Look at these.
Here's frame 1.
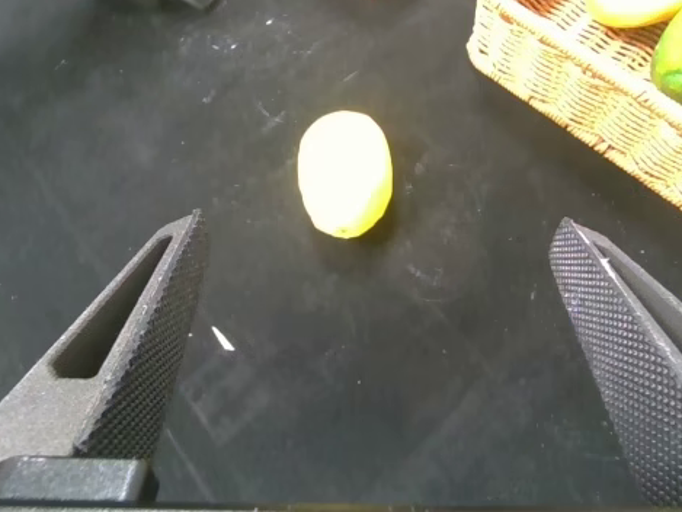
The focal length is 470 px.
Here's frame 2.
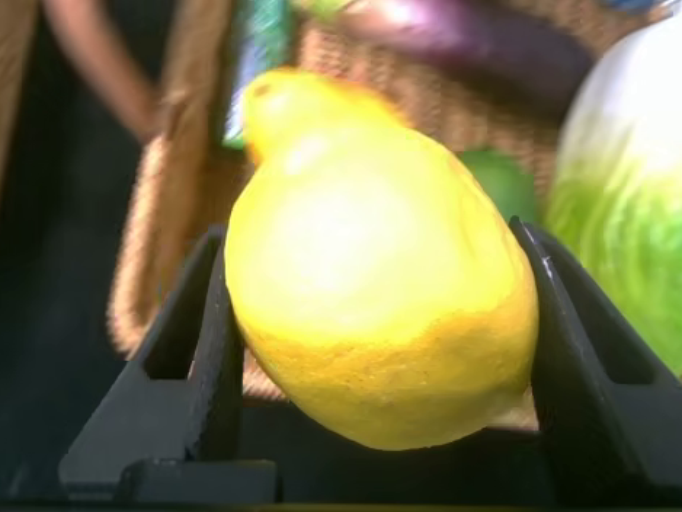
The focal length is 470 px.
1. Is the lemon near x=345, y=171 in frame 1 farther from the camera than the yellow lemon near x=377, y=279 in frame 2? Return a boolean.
True
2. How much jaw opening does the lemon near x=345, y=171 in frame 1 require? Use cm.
Around 6.1cm.
